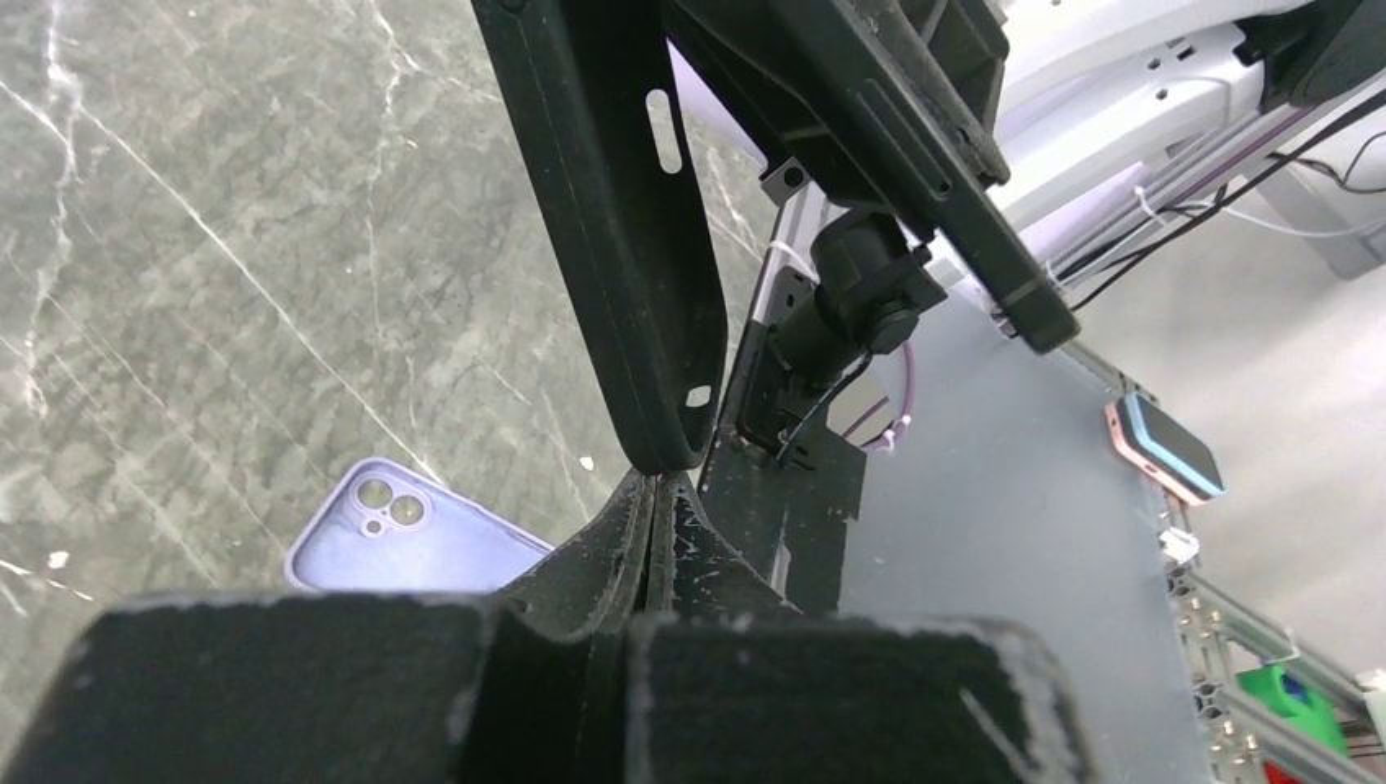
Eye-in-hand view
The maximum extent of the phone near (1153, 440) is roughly 15.6 centimetres.
